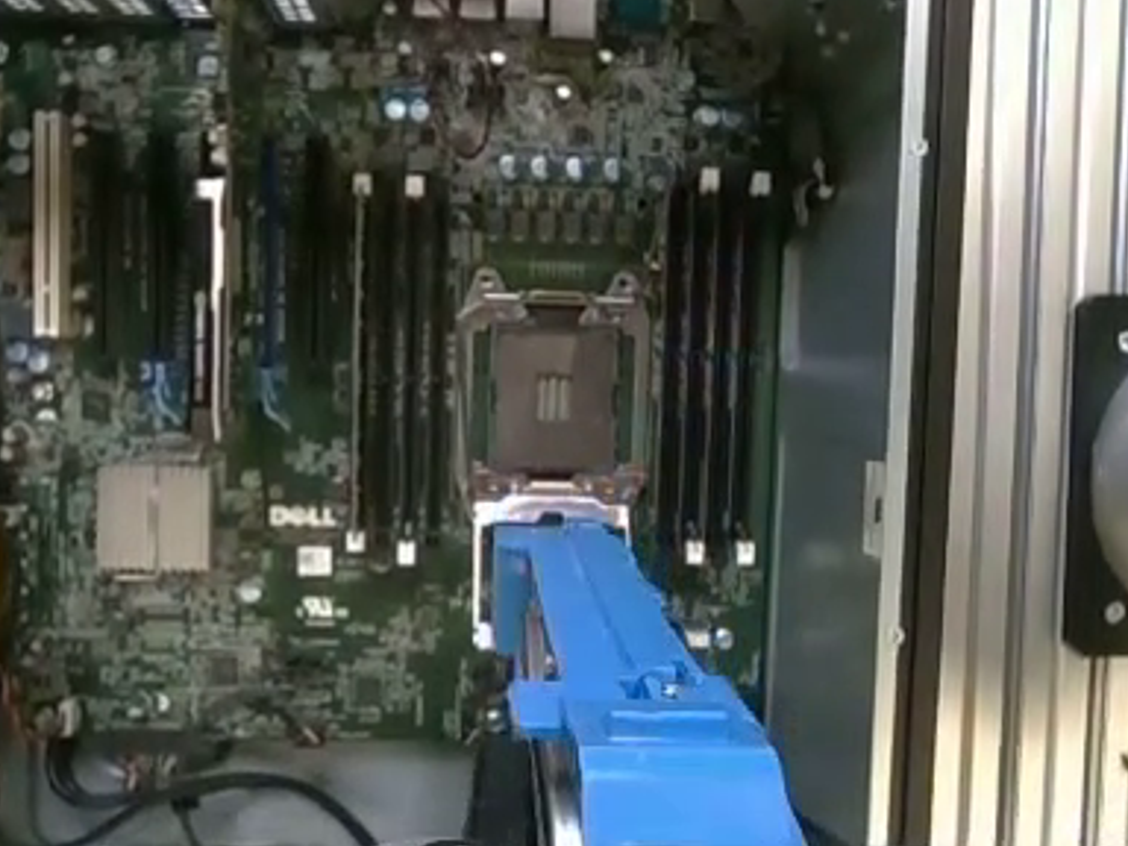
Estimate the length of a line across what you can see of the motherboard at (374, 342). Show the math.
True span ≈ 29.0 cm
Edges: (374, 19), (374, 735)
Span in pixels = 735 - 19 = 716 px
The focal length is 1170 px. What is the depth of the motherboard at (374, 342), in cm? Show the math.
Depth = focal length · true span / span in pixels = 1170 · 29.0 / 716 = 47.4 cm
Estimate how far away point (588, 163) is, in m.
0.468
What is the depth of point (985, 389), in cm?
51.7
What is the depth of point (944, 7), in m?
0.328
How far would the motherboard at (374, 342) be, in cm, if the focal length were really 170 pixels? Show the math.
Depth = focal length · true span / span in pixels = 170 · 29.0 / 716 = 6.9 cm
